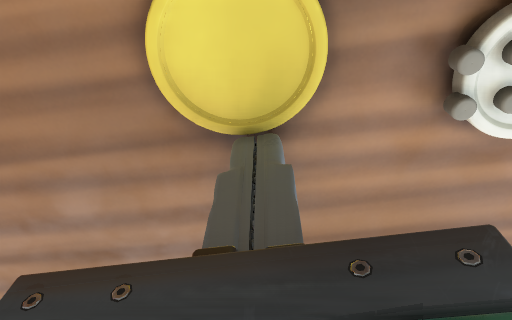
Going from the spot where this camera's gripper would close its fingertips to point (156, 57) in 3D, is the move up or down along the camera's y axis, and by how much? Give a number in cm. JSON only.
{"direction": "up", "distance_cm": 3.9}

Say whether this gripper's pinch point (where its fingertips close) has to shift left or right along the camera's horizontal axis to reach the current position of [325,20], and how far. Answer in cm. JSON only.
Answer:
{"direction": "right", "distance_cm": 2.7}

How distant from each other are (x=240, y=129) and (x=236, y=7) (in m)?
0.051

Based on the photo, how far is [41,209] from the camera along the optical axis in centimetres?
19.8

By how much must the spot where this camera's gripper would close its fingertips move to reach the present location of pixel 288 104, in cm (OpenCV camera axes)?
(1.3, -2.1, -1.3)

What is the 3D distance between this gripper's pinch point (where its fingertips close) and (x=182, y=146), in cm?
4.0

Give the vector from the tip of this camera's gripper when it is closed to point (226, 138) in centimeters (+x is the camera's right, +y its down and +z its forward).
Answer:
(-1.6, -0.8, 0.8)

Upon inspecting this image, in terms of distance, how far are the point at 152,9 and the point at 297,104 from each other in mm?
69

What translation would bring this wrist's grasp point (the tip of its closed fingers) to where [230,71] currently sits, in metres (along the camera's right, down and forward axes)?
(-0.012, -0.034, -0.019)

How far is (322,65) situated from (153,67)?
0.230ft

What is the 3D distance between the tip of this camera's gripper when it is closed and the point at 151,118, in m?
0.055

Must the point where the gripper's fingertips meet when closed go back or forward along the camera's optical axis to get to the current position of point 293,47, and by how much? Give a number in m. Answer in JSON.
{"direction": "back", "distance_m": 0.024}

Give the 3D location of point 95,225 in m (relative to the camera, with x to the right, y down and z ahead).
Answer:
(-0.094, 0.038, 0.204)

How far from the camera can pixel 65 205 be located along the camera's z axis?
196 millimetres

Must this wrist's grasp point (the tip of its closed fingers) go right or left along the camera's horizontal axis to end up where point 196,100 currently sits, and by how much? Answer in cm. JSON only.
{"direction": "left", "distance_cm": 2.8}

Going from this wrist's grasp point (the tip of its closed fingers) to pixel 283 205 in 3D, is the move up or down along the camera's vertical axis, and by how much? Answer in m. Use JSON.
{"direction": "down", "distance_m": 0.018}

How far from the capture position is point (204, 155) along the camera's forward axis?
178 millimetres

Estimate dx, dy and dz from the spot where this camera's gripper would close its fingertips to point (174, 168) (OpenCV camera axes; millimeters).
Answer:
(-44, 8, 18)

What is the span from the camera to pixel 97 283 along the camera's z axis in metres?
0.078

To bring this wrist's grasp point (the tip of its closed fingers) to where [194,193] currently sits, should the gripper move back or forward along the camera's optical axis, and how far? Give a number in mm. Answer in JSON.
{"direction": "forward", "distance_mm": 26}
